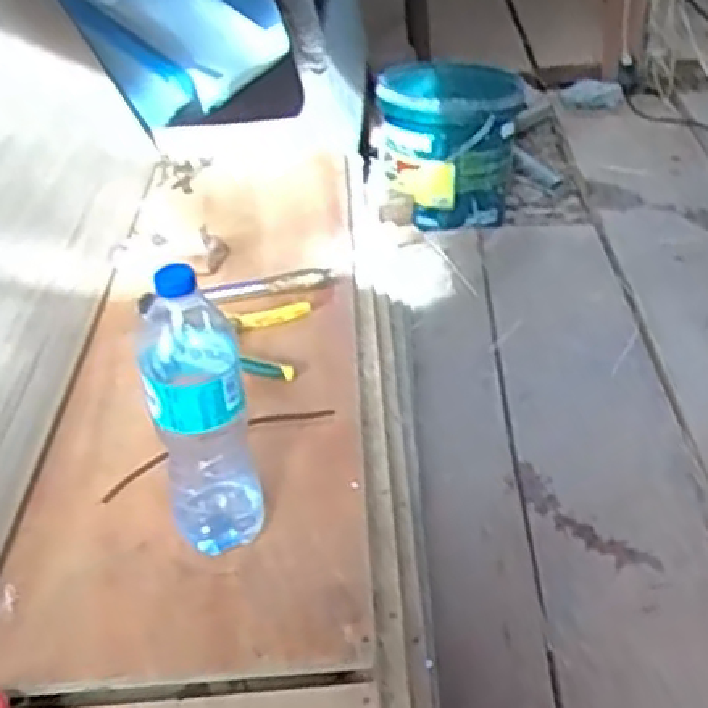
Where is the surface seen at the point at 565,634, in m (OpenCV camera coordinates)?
(0.255, 0.338, 1.151)

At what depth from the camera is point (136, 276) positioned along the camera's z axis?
127.5cm

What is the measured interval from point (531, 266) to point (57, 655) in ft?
4.192

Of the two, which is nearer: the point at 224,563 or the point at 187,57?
the point at 224,563

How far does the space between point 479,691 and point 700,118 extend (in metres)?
1.790

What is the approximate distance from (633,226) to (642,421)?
666 mm

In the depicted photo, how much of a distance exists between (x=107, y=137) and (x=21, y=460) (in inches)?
22.78

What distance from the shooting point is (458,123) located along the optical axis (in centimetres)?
198.7

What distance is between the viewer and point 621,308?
171.6cm

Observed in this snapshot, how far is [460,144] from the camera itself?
2011 millimetres

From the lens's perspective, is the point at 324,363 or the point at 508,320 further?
the point at 508,320

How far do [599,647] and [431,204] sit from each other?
3.659 ft

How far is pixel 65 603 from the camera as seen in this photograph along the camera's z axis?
2.817 feet

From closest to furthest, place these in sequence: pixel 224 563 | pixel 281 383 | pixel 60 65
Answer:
pixel 224 563, pixel 281 383, pixel 60 65

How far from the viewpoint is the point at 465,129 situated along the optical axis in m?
1.998

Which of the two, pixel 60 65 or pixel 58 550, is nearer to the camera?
pixel 58 550

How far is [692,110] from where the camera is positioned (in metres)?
2.431

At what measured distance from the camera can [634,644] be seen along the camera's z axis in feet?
3.749

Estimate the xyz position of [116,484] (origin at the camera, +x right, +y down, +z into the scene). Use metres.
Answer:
(-0.226, 0.126, 0.959)

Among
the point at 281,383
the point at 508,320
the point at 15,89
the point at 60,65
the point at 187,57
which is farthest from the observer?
the point at 508,320

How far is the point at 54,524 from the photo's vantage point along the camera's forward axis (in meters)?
0.922

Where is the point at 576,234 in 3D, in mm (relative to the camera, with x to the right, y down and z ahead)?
(449, -240, 1954)

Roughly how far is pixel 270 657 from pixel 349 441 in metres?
0.266
